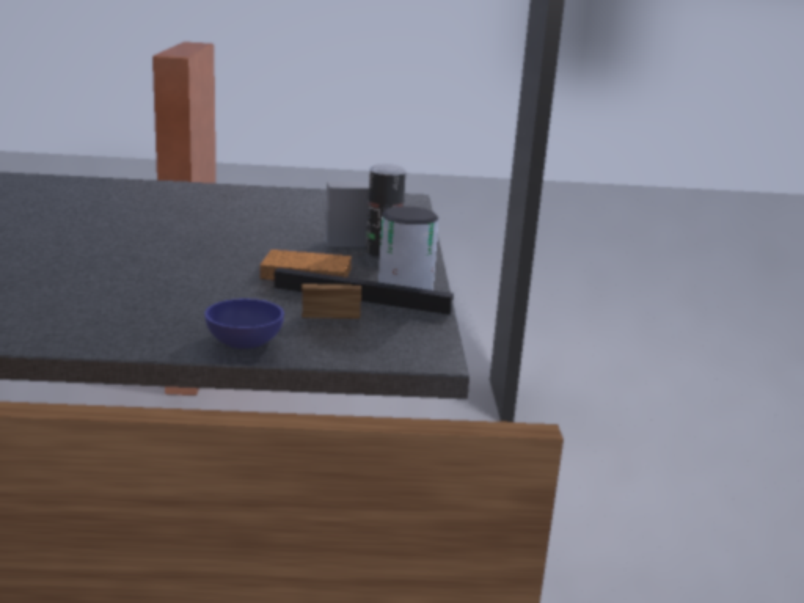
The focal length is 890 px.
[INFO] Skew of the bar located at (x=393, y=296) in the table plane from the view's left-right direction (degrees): 15
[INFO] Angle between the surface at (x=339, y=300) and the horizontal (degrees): 90
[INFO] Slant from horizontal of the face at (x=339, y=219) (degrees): 90
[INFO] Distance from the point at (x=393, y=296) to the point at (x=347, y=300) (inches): 3.0
